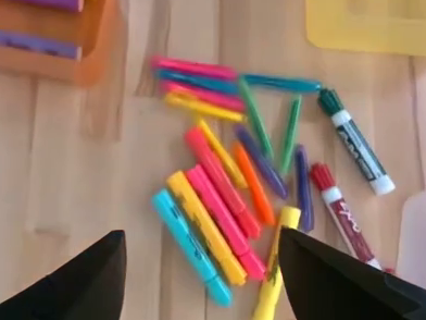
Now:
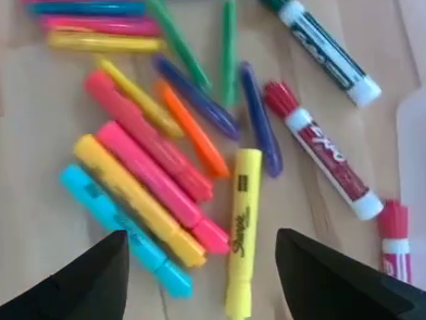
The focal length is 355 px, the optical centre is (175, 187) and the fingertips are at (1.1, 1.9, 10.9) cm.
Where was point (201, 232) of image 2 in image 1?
[246, 260]
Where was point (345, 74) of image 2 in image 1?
[371, 170]
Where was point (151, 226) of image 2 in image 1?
[211, 248]
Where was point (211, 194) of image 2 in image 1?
[259, 234]
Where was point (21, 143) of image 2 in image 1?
[127, 165]
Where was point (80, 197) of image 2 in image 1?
[164, 215]
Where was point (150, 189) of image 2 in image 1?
[216, 221]
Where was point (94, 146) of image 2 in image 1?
[182, 180]
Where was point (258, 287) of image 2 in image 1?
[278, 312]
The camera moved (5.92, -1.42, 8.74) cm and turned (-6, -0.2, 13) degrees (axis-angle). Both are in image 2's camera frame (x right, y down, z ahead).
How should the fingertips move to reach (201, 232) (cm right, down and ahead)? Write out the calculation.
In image 1: (246, 260)
Lens distortion: small
With the camera's turn undone = (246, 260) rotated by (6, 0.2, -13) degrees = (257, 205)
Parallax in x = 257 − 201 = 56 px
Pixels from centre = 257 − 175 = 82 px
Depth = (focal length × move right − pixels from centre × move ahead) ÷ parallax = (355 × 5.92 − 82 × 8.74) ÷ 56 = (2101.6 − 716.68) ÷ 56 = 1384.92 ÷ 56 = 24.7 cm
Right of the camera = (x − centre x) × depth ÷ focal length = (201 − 175) × 24.7 ÷ 355 = 1.8 cm
Down from the camera = (y − centre y) × depth ÷ focal length = (232 − 187) × 24.7 ÷ 355 = 3.1 cm
Offset = (right, down, depth) − fingertips = (1.8, 3.1, 24.7) − (1.1, 1.9, 10.9) = (0.7, 1.2, 13.8) cm
Between the fingers? no
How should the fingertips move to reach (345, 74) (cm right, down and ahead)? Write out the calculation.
In image 1: (371, 170)
Lens distortion: small
With the camera's turn undone = (371, 170) rotated by (6, 0.2, -13) degrees = (363, 88)
Parallax in x = 363 − 345 = 18 px
Pixels from centre = 363 − 175 = 188 px
Depth = (focal length × move right − pixels from centre × move ahead) ÷ parallax = (355 × 5.92 − 188 × 8.74) ÷ 18 = (2101.6 − 1643.12) ÷ 18 = 458.48 ÷ 18 = 25.5 cm
Right of the camera = (x − centre x) × depth ÷ focal length = (345 − 175) × 25.5 ÷ 355 = 12.2 cm
Down from the camera = (y − centre y) × depth ÷ focal length = (74 − 187) × 25.5 ÷ 355 = -8.1 cm
Offset = (right, down, depth) − fingertips = (12.2, -8.1, 25.5) − (1.1, 1.9, 10.9) = (11.1, -10.0, 14.6) cm
Between the fingers? no
